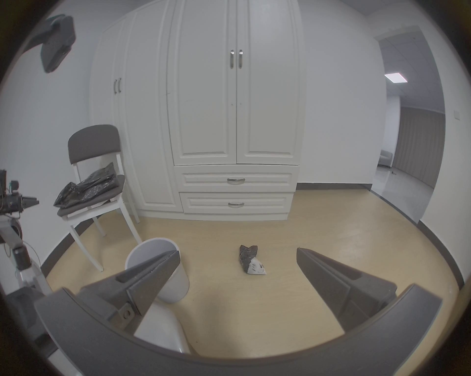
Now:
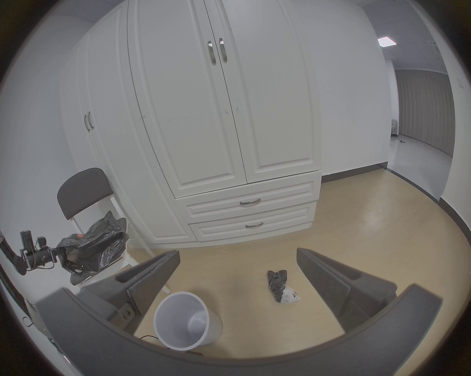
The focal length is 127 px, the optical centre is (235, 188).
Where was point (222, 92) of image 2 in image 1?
[232, 89]
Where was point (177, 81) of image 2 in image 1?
[201, 74]
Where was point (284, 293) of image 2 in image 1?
[251, 262]
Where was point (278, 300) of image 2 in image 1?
[245, 270]
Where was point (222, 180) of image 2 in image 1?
[216, 157]
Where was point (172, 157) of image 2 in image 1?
[182, 129]
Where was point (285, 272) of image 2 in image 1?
[255, 247]
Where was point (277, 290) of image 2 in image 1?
[246, 259]
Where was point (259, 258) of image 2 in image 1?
[235, 235]
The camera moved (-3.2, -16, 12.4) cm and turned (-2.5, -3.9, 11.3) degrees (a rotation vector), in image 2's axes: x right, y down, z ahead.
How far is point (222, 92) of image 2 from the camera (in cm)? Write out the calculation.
Match in image 1: (232, 89)
Lens distortion: too large to triangulate
Estimated depth ≈ 42.9 cm
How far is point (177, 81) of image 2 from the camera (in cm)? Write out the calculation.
Match in image 1: (201, 74)
Lens distortion: too large to triangulate
Estimated depth ≈ 39.5 cm
